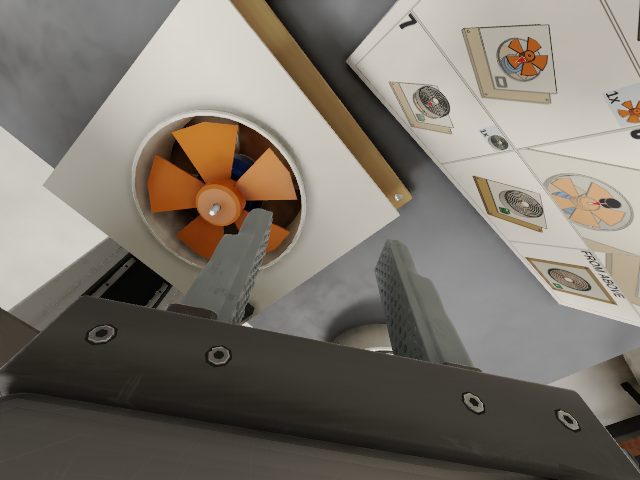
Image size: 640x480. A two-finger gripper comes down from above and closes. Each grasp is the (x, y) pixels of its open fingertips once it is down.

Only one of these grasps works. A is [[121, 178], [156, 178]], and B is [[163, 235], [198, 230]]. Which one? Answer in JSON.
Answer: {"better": "A", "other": "too_narrow"}

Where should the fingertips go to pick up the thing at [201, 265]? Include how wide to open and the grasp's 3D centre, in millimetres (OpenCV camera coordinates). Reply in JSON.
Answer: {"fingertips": [[135, 127], [165, 151]], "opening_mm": 28, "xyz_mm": [-143, -85, 260]}

